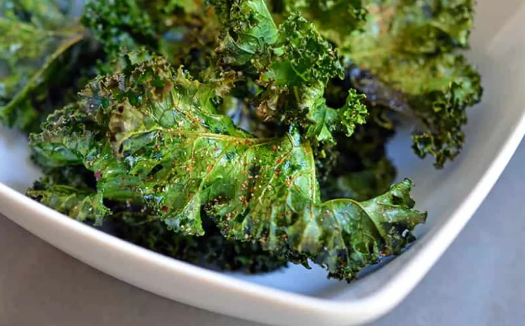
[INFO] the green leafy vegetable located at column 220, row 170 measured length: 90 mm
